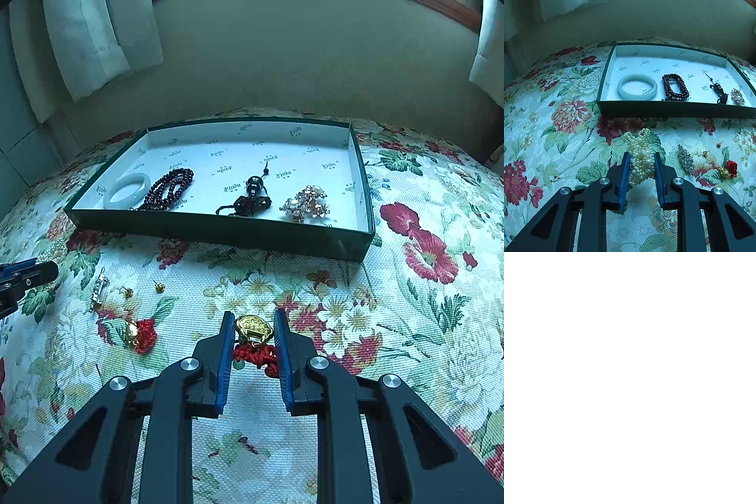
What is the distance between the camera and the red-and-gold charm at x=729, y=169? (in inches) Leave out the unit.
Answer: 5.4
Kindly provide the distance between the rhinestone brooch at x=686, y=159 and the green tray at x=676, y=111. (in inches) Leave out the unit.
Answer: 2.8
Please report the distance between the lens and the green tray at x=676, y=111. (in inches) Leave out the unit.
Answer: 7.1
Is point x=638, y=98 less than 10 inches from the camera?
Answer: Yes.
